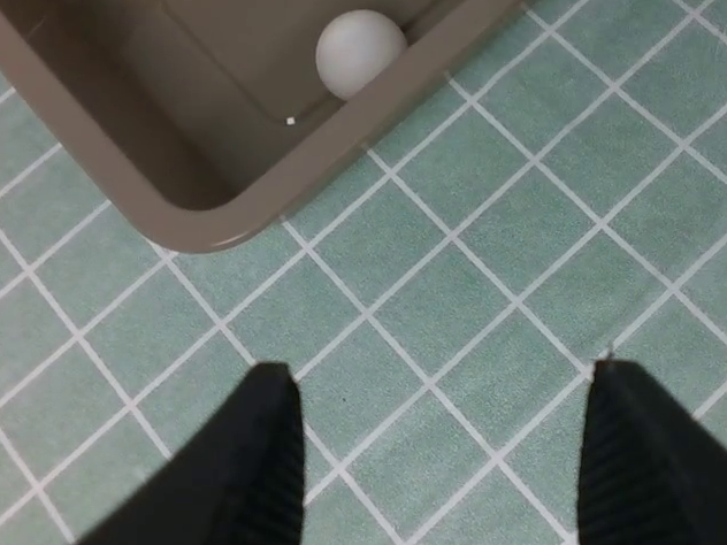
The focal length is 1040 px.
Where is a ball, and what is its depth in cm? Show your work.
Pixel: (364, 41)
Edges: (320, 79), (387, 18)
Size in the image = sqrt((387 - 320)^2 + (79 - 18)^2) = 91 px
Actual size ≈ 3.8 cm
Distance from the camera = focal length * actual size / size in the image = 1040 * 3.8 / 91 = 43.4 cm
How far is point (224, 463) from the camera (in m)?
0.09
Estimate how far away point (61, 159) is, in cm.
46.7
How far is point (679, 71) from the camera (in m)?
0.44
